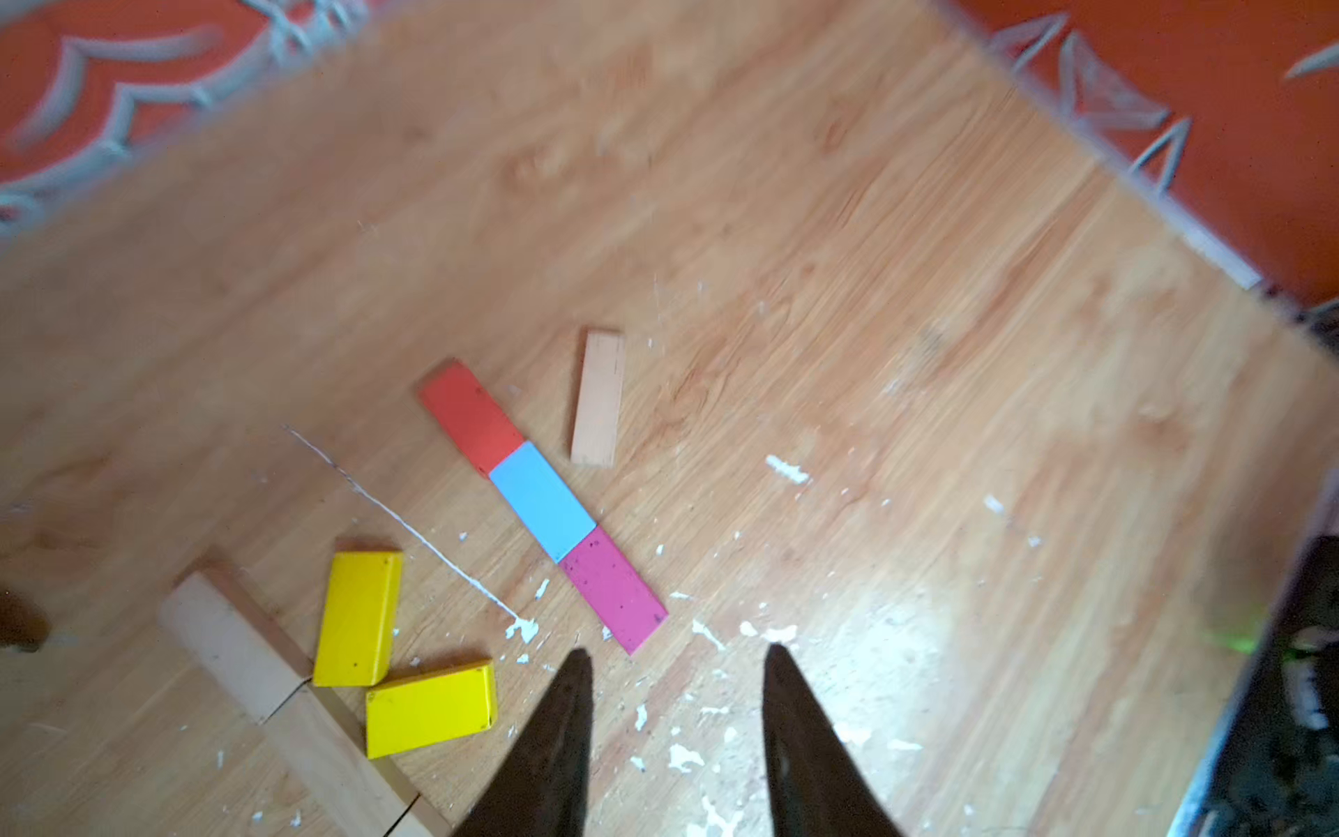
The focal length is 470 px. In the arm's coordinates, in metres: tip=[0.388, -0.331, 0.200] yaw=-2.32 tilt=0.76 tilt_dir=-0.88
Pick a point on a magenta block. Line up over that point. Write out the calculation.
Magenta block: pixel (597, 568)
Spot straight below the gripper: (639, 595)
Gap right in the picture ~ -0.023 m
Gap up in the picture ~ 0.013 m
Picture right, in the arm's axes = (cos(yaw), sin(yaw)) = (cos(-2.32), sin(-2.32)) = (-0.681, -0.732)
Picture up, in the arm's axes = (-sin(yaw), cos(yaw)) = (0.732, -0.681)
Move = gap right * picture right + gap up * picture up = -0.023 * (-0.681, -0.732) + 0.013 * (0.732, -0.681) = (0.025, 0.008) m
Target = tip + move = (0.388, -0.331) + (0.025, 0.008) = (0.413, -0.323) m
Length of the move = sqrt(0.025**2 + 0.008**2) = 0.026 m
Already lined up (within 0.02 m)? 0.026 >= 0.02, so no
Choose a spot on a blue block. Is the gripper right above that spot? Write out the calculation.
Blue block: pixel (527, 480)
Spot straight below the gripper: (639, 595)
Gap right in the picture ~ -0.063 m
Gap up in the picture ~ 0.056 m
Picture right, in the arm's axes = (cos(yaw), sin(yaw)) = (cos(-2.32), sin(-2.32)) = (-0.681, -0.732)
Picture up, in the arm's axes = (-sin(yaw), cos(yaw)) = (0.732, -0.681)
Move = gap right * picture right + gap up * picture up = -0.063 * (-0.681, -0.732) + 0.056 * (0.732, -0.681) = (0.084, 0.008) m
Target = tip + move = (0.388, -0.331) + (0.084, 0.008) = (0.472, -0.323) m
Length of the move = sqrt(0.084**2 + 0.008**2) = 0.084 m
Lined up (within 0.02 m)? 0.084 >= 0.02, so no
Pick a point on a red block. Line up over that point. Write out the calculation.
Red block: pixel (453, 393)
Spot straight below the gripper: (639, 595)
Gap right in the picture ~ -0.108 m
Gap up in the picture ~ 0.103 m
Picture right, in the arm's axes = (cos(yaw), sin(yaw)) = (cos(-2.32), sin(-2.32)) = (-0.681, -0.732)
Picture up, in the arm's axes = (-sin(yaw), cos(yaw)) = (0.732, -0.681)
Move = gap right * picture right + gap up * picture up = -0.108 * (-0.681, -0.732) + 0.103 * (0.732, -0.681) = (0.149, 0.009) m
Target = tip + move = (0.388, -0.331) + (0.149, 0.009) = (0.537, -0.322) m
Length of the move = sqrt(0.149**2 + 0.009**2) = 0.149 m
Already lined up (within 0.02 m)? 0.149 >= 0.02, so no
